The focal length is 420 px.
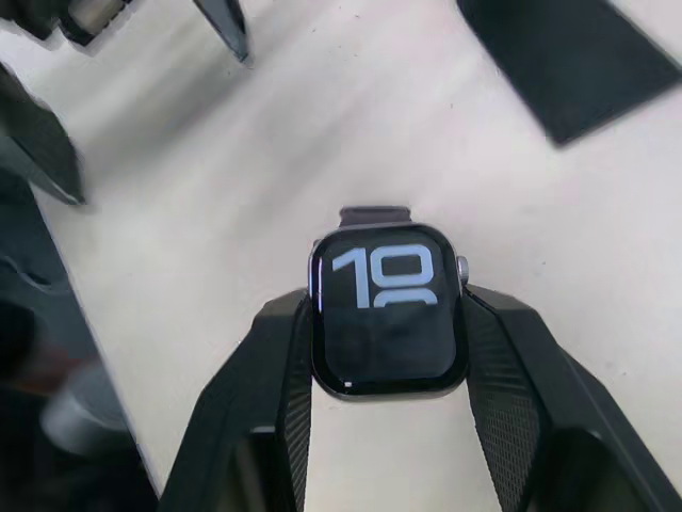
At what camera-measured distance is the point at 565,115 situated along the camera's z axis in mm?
176

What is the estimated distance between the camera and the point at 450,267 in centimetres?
9.6

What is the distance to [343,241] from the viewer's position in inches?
3.89

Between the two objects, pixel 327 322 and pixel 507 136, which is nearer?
pixel 327 322

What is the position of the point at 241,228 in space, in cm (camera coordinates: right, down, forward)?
(-5.3, -1.4, 22.3)

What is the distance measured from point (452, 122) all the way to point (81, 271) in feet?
0.77

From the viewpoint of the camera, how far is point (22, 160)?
12.9 cm

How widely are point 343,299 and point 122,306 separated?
0.632ft

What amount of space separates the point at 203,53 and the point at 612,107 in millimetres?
250

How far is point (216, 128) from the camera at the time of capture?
25.6 centimetres

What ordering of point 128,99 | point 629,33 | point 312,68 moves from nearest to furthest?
point 629,33 → point 312,68 → point 128,99

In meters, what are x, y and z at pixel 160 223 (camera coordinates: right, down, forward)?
(-0.107, -0.019, 0.248)

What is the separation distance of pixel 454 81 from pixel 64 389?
0.35 meters

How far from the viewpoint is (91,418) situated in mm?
316

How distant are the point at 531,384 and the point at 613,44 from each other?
18.3 cm

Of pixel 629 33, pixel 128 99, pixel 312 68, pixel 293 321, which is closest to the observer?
pixel 293 321

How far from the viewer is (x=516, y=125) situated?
0.19 m

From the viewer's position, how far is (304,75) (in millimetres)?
245

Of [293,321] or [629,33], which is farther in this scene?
[629,33]

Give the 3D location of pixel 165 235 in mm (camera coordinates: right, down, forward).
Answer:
(-102, -12, 243)

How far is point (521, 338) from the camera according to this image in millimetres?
69

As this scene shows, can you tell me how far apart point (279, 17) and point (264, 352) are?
265mm
